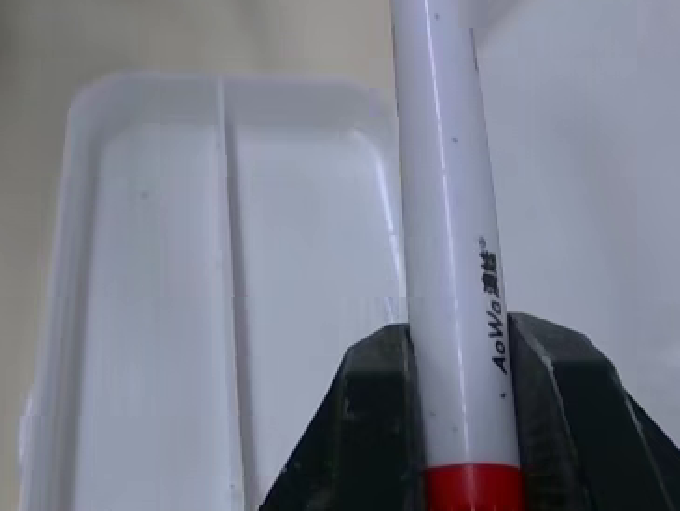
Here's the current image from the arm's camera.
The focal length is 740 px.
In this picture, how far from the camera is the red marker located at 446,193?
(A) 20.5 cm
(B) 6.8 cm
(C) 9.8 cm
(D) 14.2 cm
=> C
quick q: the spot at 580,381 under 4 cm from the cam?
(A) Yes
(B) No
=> B
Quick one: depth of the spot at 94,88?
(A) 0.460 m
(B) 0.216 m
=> B
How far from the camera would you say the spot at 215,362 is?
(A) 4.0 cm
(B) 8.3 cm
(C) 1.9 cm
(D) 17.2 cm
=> D
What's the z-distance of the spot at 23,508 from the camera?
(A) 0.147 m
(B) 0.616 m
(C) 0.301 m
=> A
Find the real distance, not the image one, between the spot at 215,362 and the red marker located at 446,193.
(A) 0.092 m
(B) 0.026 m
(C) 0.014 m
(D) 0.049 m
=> A
